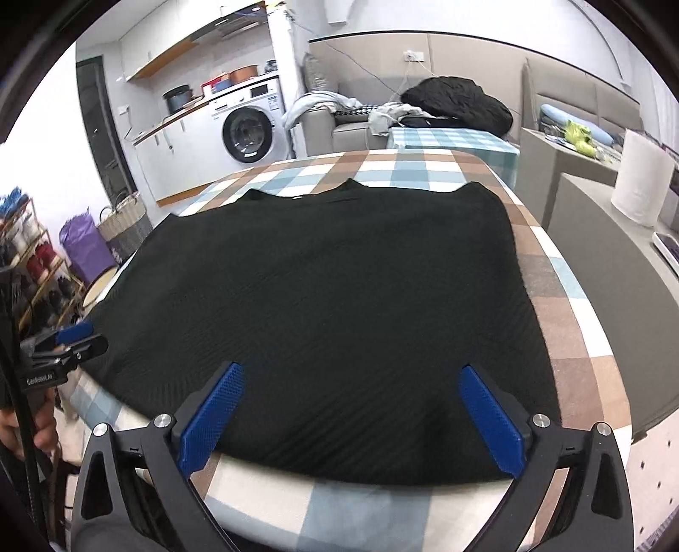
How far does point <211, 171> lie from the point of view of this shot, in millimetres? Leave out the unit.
2271
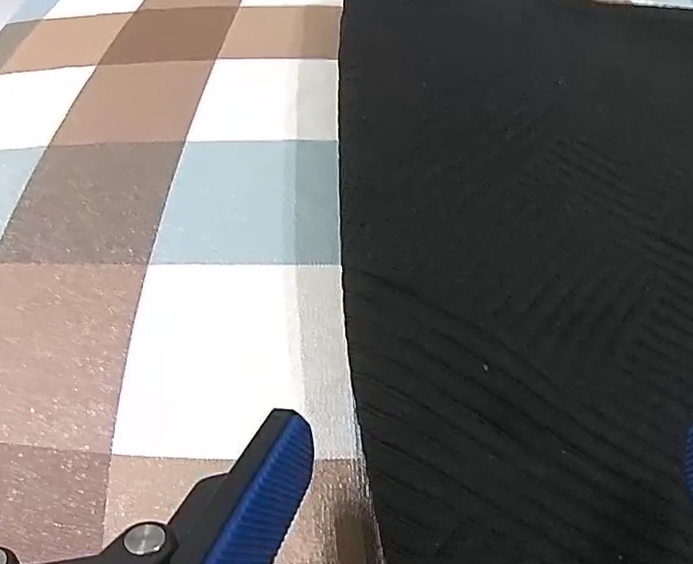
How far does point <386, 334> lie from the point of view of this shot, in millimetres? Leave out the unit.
168
